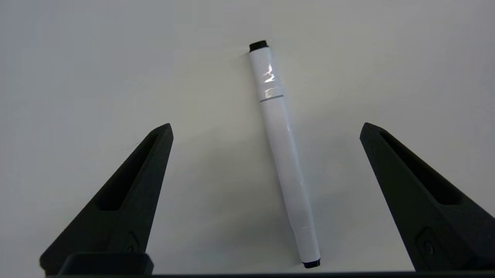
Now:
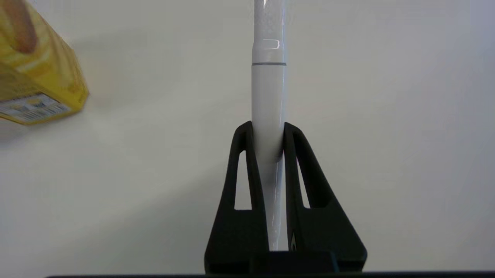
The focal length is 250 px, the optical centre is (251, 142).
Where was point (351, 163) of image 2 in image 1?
out of view
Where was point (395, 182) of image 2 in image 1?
out of view
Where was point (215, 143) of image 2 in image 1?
out of view
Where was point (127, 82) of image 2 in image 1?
out of view
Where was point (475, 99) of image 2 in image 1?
out of view
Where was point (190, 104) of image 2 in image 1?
out of view
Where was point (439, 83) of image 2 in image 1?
out of view
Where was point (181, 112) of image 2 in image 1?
out of view
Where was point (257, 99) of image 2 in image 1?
moved
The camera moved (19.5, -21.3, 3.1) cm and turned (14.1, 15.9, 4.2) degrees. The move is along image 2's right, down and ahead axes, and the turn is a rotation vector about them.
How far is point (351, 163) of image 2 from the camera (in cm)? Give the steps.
In image 1: out of view, so can't triangulate
Estimated depth ≈ 24.7 cm
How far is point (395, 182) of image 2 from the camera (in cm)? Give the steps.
In image 1: out of view, so can't triangulate
Estimated depth ≈ 25.1 cm
